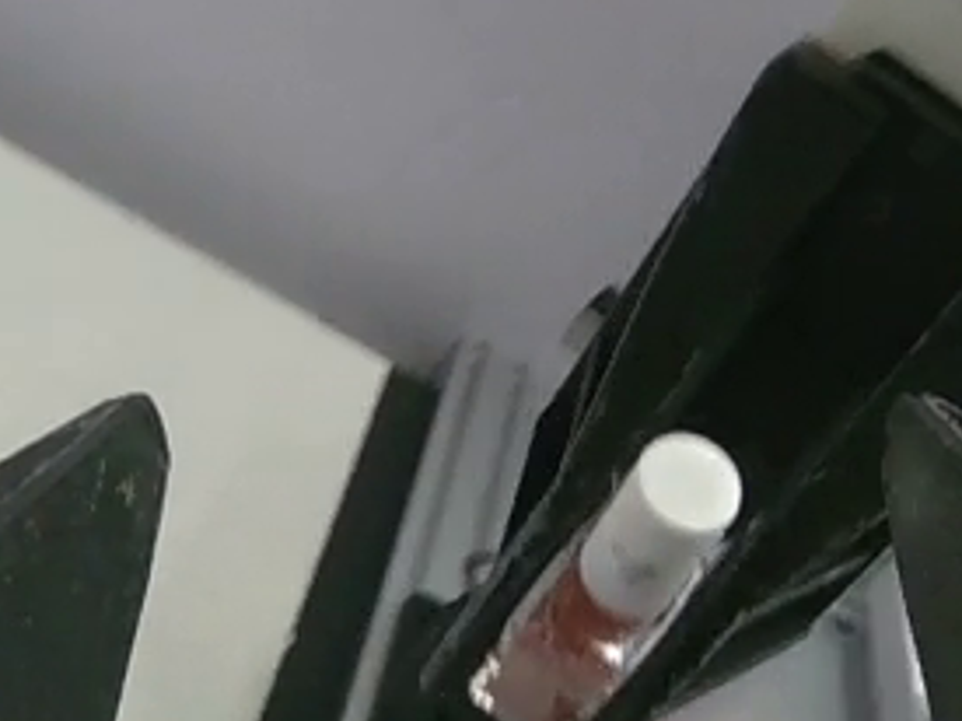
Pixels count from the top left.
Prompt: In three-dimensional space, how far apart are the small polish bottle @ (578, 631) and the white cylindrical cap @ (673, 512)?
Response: 34 mm

